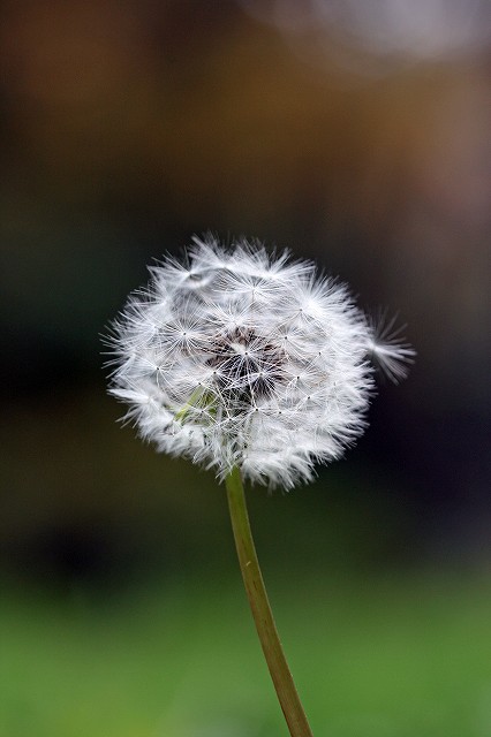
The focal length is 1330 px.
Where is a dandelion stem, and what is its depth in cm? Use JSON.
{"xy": [264, 608], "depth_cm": 17.5}
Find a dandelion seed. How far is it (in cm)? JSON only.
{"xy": [249, 361], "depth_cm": 20.3}
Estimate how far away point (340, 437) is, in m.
0.215
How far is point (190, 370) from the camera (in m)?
0.209
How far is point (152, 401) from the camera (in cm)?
21.6
